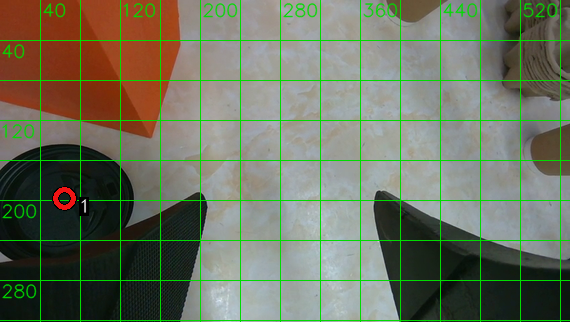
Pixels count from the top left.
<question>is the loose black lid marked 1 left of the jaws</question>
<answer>Yep</answer>
